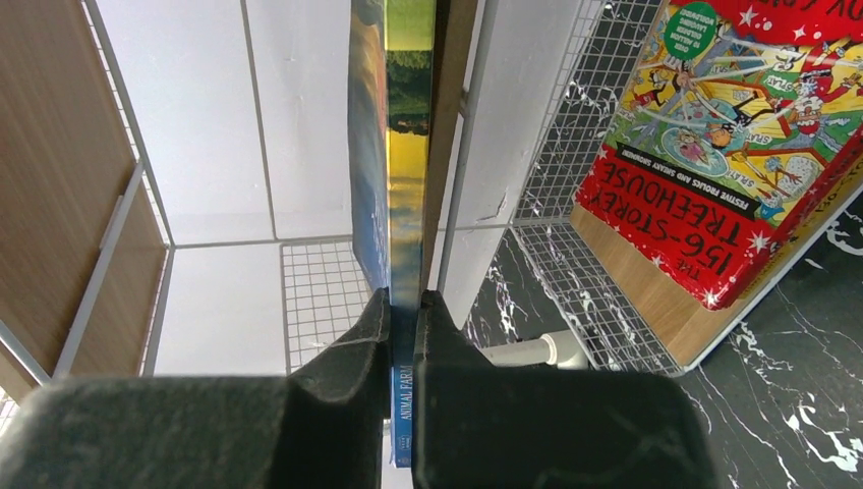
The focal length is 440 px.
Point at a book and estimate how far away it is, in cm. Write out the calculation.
Pixel: (732, 143)
Edges: (626, 88), (835, 184)
Size in pixels = √((835 − 626)² + (184 − 88)²) = 230 px
True size ≈ 13.4 cm
Distance from the camera = focal length × true size / size in pixels = 440 × 13.4 / 230 = 25.6 cm
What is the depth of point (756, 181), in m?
0.243
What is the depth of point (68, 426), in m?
0.031
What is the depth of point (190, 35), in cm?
37.8
